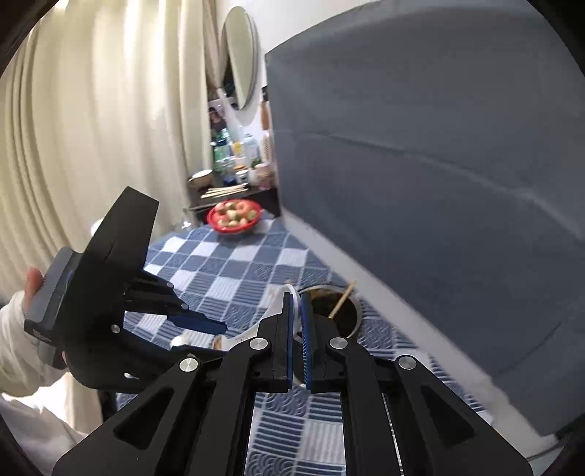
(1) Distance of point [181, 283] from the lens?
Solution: roughly 22.4 inches
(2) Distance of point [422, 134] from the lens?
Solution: roughly 10.9 inches
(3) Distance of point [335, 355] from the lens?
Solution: roughly 2.9 inches
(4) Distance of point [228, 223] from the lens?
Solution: roughly 27.1 inches
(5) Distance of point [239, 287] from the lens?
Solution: roughly 21.5 inches
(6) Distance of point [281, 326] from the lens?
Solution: roughly 3.7 inches
